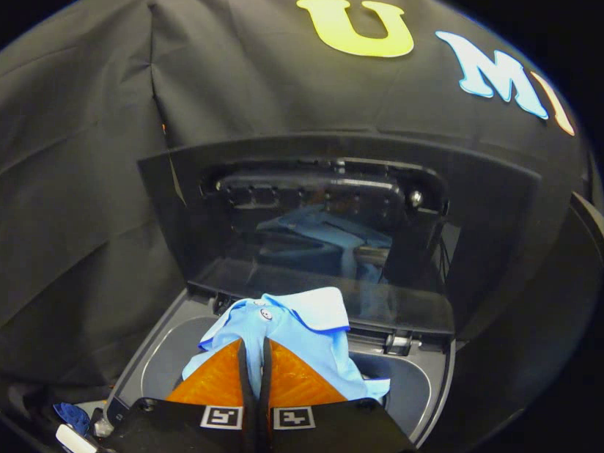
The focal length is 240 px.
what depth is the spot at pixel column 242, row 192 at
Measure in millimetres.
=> 214 millimetres
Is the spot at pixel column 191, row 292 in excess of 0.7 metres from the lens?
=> no
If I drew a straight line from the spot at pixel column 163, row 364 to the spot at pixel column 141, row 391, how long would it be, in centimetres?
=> 6 centimetres
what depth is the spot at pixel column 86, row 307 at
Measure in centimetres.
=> 46 centimetres
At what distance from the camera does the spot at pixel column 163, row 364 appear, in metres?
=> 0.23 metres
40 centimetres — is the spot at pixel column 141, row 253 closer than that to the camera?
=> no
